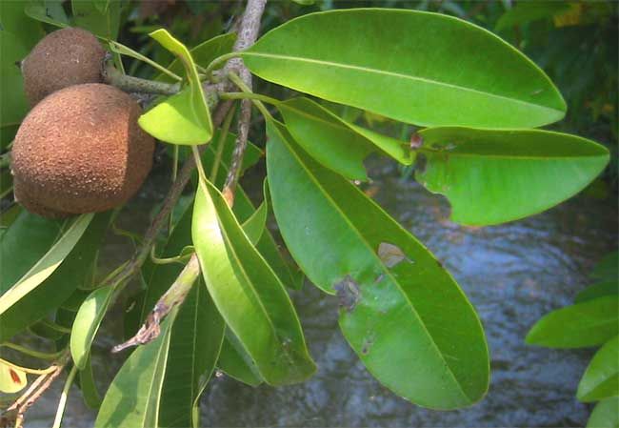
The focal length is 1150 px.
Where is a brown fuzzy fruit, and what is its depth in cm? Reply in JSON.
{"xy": [82, 150], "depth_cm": 42.2}
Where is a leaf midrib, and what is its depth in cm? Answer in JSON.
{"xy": [401, 76], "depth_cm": 42.2}
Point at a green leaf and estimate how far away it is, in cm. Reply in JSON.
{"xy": [408, 69], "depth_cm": 42.3}
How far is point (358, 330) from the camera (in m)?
0.423
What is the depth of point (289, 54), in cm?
42.9
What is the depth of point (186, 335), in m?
0.464
